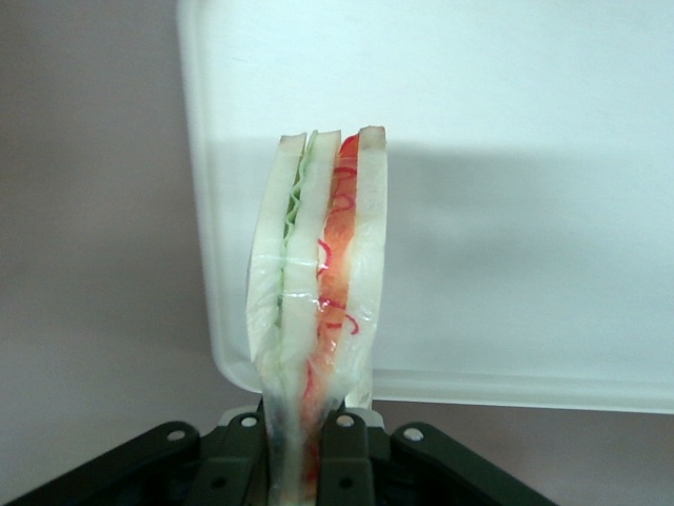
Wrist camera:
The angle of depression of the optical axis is 67 degrees.
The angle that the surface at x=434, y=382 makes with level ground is 8 degrees.
